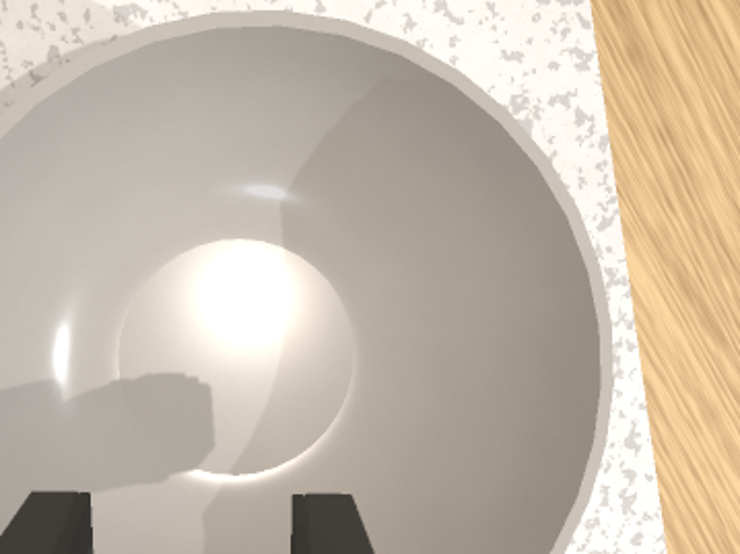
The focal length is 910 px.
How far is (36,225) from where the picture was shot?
0.19 meters

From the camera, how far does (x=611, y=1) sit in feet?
0.83

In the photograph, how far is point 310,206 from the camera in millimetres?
222

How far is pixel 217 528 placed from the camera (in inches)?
8.59

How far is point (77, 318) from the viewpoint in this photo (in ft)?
0.68

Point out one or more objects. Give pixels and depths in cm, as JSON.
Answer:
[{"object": "bowl", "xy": [248, 351], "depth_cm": 22.1}]

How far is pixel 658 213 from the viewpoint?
0.26 m

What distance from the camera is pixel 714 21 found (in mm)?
262
